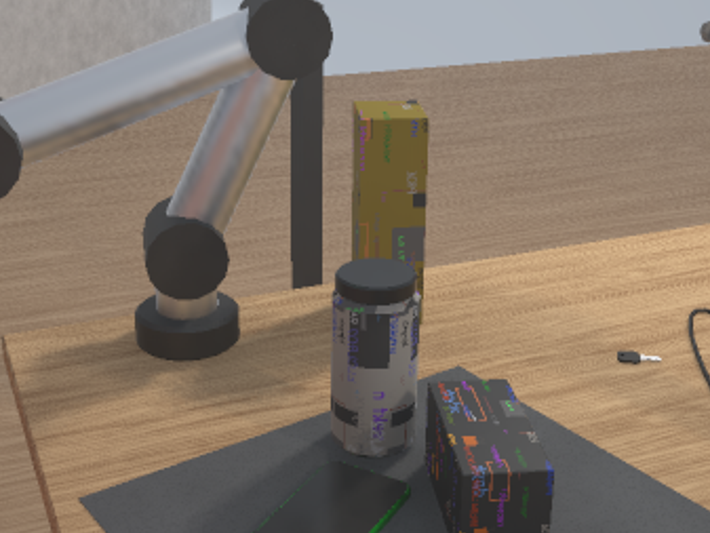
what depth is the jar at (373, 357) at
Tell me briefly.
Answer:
The camera sees the jar at (373, 357) at a depth of 850 millimetres.
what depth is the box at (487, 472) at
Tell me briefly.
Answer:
The camera sees the box at (487, 472) at a depth of 743 millimetres.
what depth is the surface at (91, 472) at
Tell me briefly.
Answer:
The camera sees the surface at (91, 472) at a depth of 868 millimetres.
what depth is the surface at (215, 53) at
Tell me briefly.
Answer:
The camera sees the surface at (215, 53) at a depth of 945 millimetres.
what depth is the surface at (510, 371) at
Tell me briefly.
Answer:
The camera sees the surface at (510, 371) at a depth of 1033 millimetres.
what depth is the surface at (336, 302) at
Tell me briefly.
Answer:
The camera sees the surface at (336, 302) at a depth of 855 millimetres.
